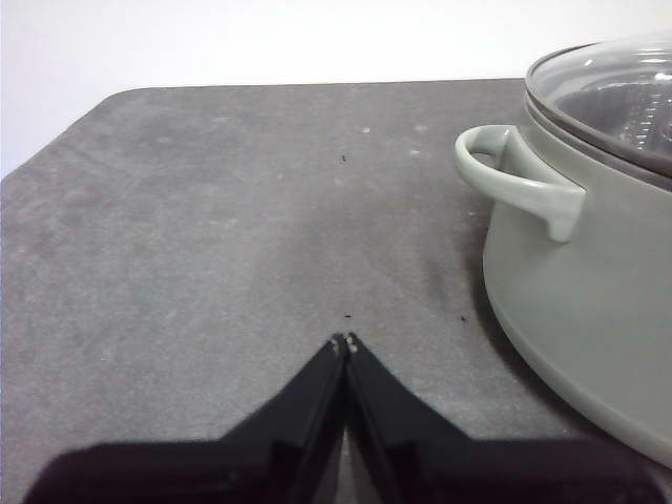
Guess how far point (374,373) is from the lens.
Answer:
4.1 in
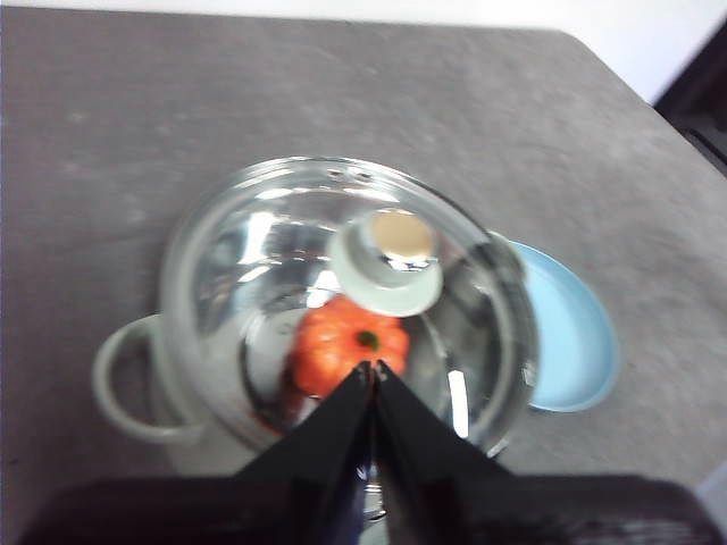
Guess how far point (644,109) is from the lens.
Answer:
38.8 in
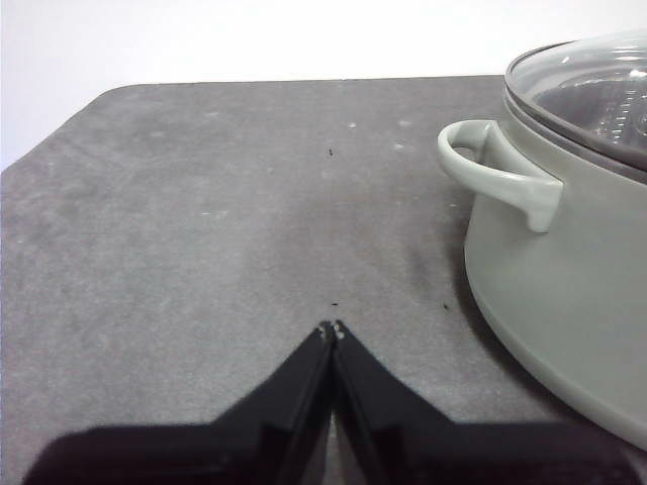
Guess how far point (359,236) is from the lens.
Answer:
14.8 in
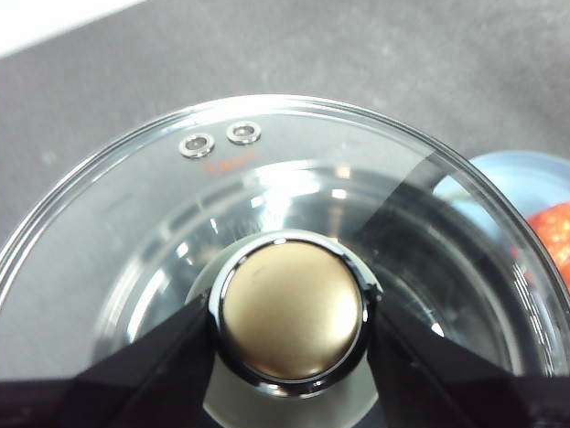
Guess how far point (148,360) is from the lens.
Answer:
3.4 in
